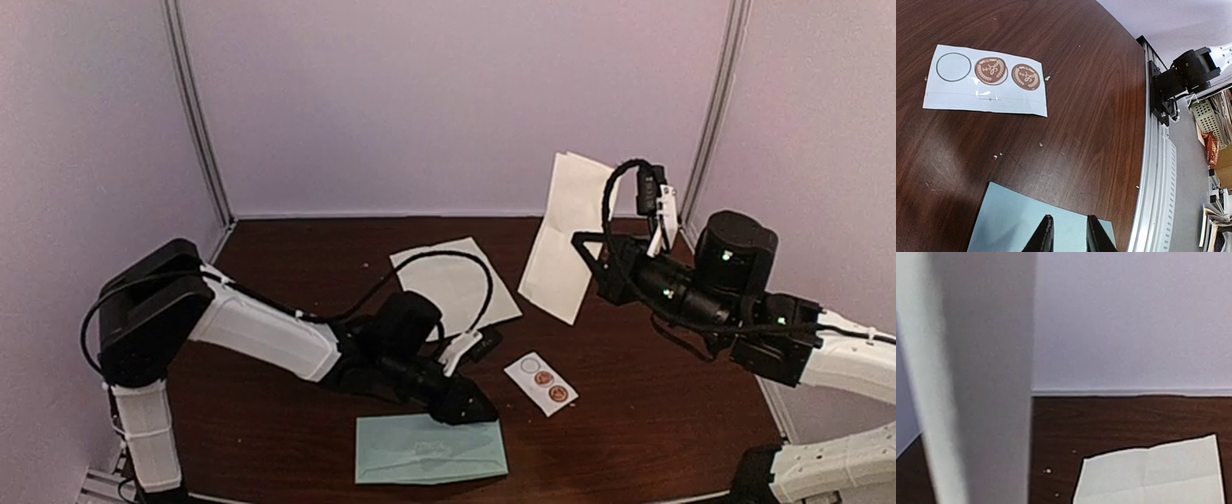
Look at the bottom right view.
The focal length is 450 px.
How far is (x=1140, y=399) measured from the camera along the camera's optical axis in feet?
2.291

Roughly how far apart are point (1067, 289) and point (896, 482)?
452mm

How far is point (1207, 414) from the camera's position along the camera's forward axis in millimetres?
607

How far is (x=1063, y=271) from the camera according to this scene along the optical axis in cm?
66.8

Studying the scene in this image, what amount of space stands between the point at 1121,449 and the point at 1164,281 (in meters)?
0.239

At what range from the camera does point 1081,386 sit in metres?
0.789

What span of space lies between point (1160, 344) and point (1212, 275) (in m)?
0.145

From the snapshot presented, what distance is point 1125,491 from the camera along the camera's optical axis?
541 millimetres

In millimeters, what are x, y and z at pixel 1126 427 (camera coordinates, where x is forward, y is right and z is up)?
(653, 93, -72)

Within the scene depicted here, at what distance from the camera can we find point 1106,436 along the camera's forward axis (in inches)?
25.64

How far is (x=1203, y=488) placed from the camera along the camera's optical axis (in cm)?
49.5

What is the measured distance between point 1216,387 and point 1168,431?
10.8cm

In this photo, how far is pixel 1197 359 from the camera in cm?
64.4

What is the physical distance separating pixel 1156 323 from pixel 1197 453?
0.659ft

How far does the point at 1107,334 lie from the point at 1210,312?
17.2 centimetres

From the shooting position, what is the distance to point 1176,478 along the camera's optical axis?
52.6cm

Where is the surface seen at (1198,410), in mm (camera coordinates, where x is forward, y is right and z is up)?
(624, 195, -44)

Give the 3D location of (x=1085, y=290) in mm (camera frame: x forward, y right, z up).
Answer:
(671, 34, 132)
